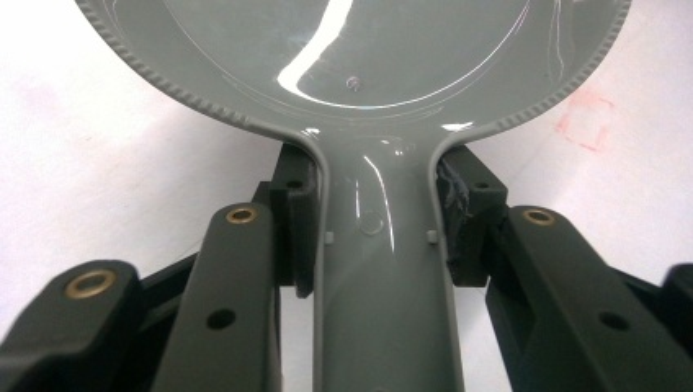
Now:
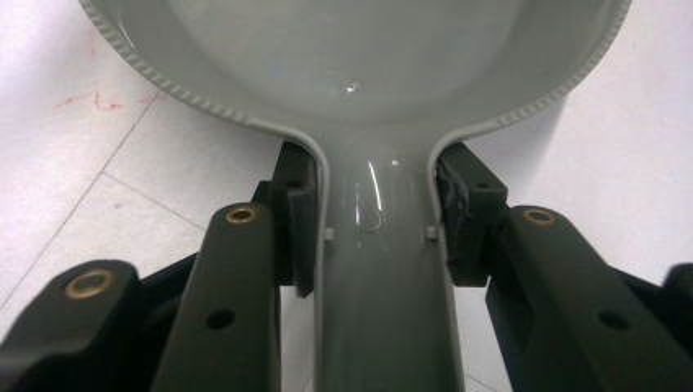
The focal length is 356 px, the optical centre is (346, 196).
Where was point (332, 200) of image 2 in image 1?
moved
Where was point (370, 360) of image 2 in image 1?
moved
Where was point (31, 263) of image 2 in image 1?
hidden
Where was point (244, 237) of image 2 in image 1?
on the gripper
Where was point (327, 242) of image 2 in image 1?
moved
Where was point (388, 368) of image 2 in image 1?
moved
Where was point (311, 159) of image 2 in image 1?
on the gripper
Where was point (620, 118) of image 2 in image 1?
[658, 197]
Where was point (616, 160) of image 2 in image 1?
[654, 223]
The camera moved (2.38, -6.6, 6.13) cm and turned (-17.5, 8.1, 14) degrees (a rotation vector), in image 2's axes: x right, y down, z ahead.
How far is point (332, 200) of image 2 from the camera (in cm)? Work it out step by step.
In image 1: it moved, so can't triangulate
Depth ~ 9.1 cm
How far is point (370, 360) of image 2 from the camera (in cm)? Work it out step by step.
In image 1: it moved, so can't triangulate
Depth ~ 7.7 cm
